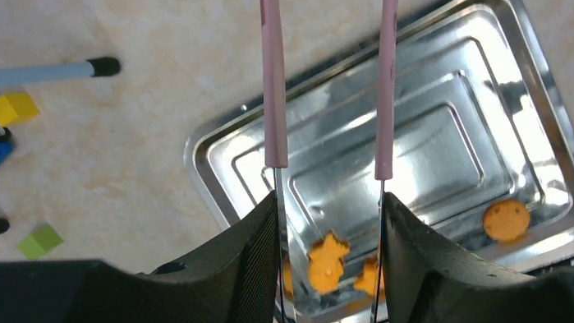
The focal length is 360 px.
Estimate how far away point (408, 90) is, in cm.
33.3
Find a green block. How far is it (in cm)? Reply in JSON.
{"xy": [39, 241], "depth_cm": 38.8}
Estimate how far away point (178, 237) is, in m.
0.393
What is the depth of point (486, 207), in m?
0.350
